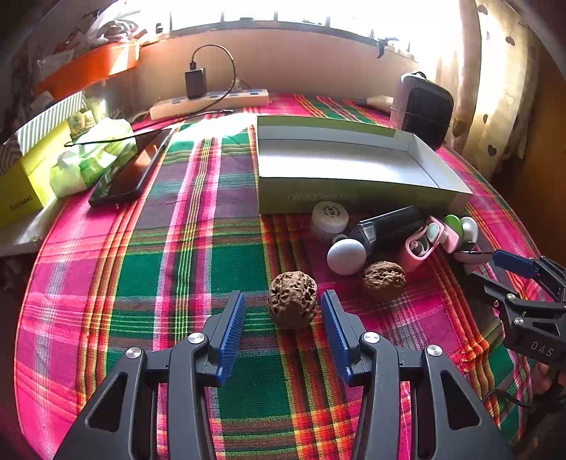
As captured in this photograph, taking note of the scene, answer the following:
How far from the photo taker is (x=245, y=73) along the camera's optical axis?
44.2cm

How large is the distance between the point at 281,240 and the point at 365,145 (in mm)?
218

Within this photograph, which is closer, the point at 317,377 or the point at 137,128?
the point at 317,377

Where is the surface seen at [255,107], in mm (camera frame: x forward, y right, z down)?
(373, -54, -265)

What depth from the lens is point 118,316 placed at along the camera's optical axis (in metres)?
0.109

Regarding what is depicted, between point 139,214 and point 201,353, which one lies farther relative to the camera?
point 139,214

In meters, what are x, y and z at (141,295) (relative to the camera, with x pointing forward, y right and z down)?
(0.122, -0.096, 0.037)

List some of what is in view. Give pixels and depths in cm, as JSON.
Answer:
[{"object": "open green box", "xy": [353, 192], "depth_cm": 16.4}]

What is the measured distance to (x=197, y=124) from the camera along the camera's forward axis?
309 millimetres

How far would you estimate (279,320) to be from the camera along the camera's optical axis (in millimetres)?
105

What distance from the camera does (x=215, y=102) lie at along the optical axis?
13.83 inches

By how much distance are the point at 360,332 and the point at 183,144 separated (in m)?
0.295

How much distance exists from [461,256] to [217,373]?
19.5cm

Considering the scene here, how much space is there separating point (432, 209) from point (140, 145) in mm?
402

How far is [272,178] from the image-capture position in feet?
0.487

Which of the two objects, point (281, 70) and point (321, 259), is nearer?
point (321, 259)

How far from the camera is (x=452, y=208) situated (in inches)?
7.43

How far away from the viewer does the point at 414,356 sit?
65 millimetres
